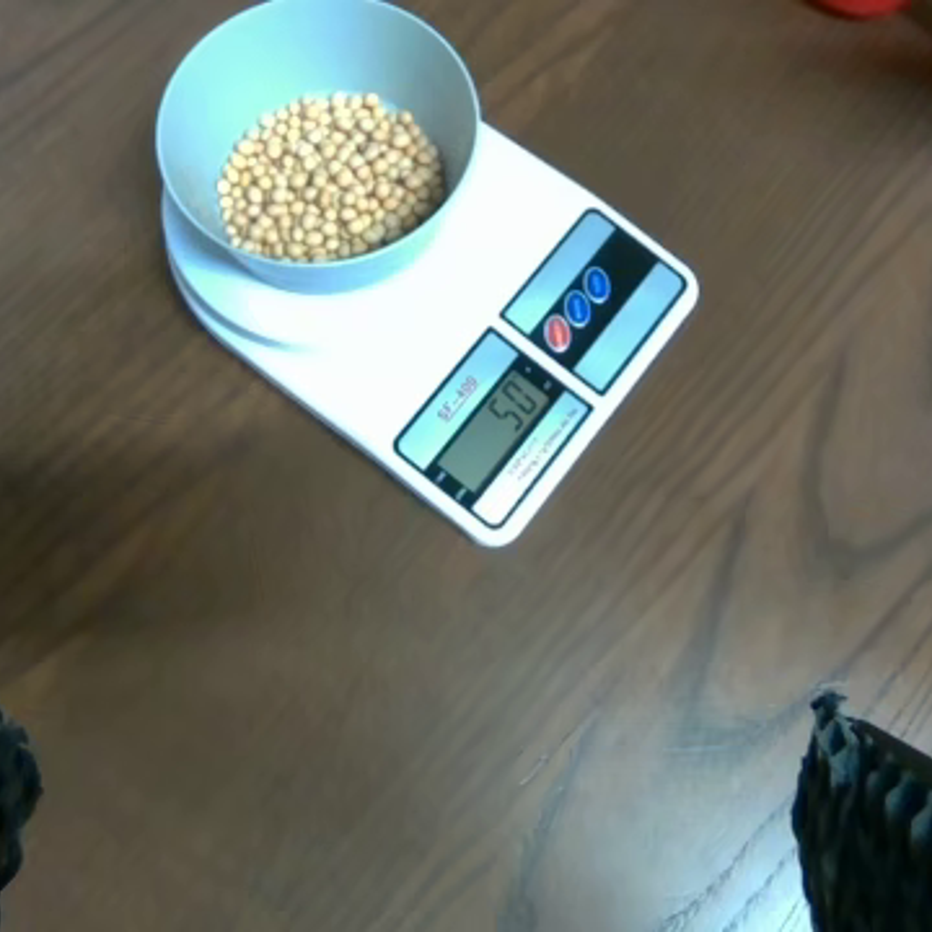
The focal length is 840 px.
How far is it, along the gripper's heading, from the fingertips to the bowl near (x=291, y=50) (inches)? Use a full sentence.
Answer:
Only counting the approach direction, the bowl near (x=291, y=50) is forward of the fingertip plane by 12.1in.
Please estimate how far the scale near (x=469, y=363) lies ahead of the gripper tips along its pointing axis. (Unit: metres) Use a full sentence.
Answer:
Counting only the direction the gripper points, the scale near (x=469, y=363) is ahead of the jaw tips by 0.260m.
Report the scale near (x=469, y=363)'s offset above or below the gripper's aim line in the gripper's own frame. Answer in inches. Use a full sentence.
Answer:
The up/down offset of the scale near (x=469, y=363) from the tool axis, in gripper coordinates, is 1.7in down.
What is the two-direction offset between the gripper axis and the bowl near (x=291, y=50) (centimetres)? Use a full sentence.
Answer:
The alignment correction needed for the bowl near (x=291, y=50) in the tool frame is 5.2cm left and 7.5cm up.
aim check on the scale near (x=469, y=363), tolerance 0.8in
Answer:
No.
